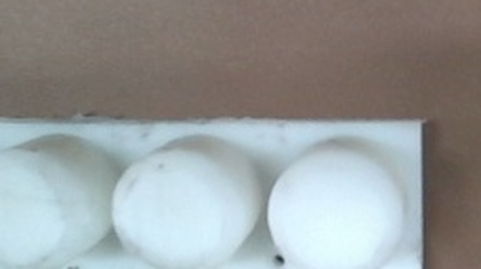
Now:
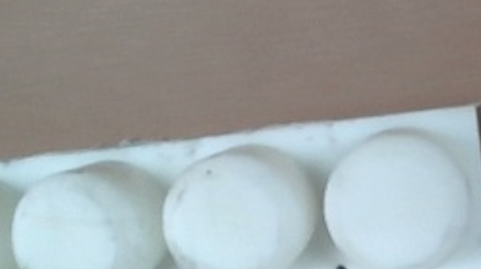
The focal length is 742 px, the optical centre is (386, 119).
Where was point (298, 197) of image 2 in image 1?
moved
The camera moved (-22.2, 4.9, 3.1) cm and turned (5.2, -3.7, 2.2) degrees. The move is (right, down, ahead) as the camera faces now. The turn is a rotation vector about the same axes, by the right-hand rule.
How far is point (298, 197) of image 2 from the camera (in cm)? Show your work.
In image 1: it moved, so can't triangulate
Depth by eye ≈ 14.3 cm
